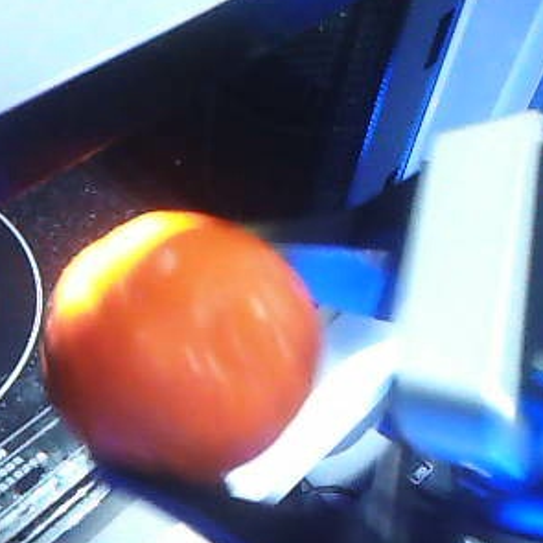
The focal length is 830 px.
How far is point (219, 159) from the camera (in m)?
0.36
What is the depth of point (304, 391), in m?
0.23
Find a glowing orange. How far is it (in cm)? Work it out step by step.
Pixel: (183, 330)
Opposite edges: (48, 314), (314, 375)
Apparent span = √((314 - 48)² + (375 - 314)²) = 273 px
Physical span ≈ 7.3 cm
Distance from the camera = focal length · physical span / apparent span = 830 · 7.3 / 273 = 22.2 cm
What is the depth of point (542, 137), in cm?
15.9
